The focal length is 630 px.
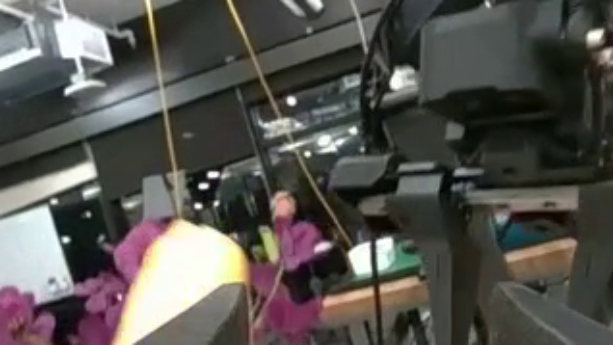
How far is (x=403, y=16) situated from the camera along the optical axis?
0.48m

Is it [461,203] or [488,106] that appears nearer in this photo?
[488,106]

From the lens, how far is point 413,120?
550mm

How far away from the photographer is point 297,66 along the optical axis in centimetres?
460.9

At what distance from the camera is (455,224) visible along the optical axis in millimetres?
274

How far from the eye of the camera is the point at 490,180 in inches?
10.68

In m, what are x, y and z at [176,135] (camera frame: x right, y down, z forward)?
(-0.974, -0.269, 4.707)

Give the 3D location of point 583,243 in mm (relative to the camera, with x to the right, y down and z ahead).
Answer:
(104, 27, 233)

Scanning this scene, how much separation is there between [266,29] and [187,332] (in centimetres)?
466.2

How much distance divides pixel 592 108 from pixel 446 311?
10.1cm

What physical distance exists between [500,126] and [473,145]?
1.6 centimetres

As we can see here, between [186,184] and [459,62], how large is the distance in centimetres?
455.8

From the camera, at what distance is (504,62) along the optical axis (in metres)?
0.23

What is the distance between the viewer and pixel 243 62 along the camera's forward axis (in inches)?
183.15

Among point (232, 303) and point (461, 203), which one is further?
point (461, 203)

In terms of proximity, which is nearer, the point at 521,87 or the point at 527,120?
the point at 521,87

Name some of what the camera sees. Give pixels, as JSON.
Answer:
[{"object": "tulip bud", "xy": [180, 278]}]

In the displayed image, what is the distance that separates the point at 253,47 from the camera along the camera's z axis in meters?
4.63
